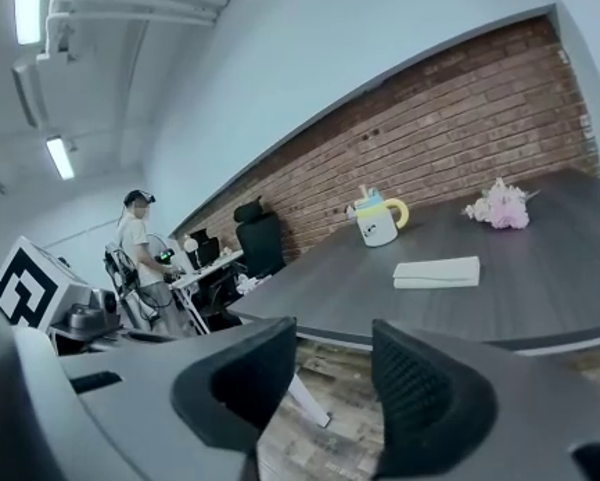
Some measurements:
Q1. Is the point at (352, 280) set back farther from the camera than the point at (323, 381)? True or false?
A1. false

Q2. Distance, the point at (423, 35) to the point at (420, 255)?
A2. 93.7 cm

Q3. Is the point at (423, 35) nearer to the camera than the point at (165, 117), or the other way round?
A3. the point at (423, 35)

Q4. How far is the point at (316, 132) to the point at (323, 381)?
A4. 151.0 cm

Q5. distance from camera to the point at (247, 45)?
A5. 111.7 cm

Q6. Is the point at (316, 132) more in the foreground than the point at (420, 255)? True or false?
A6. false

Q7. Compute the norm of the vector from the point at (247, 45) to the point at (352, 280).
A7. 167.0 cm

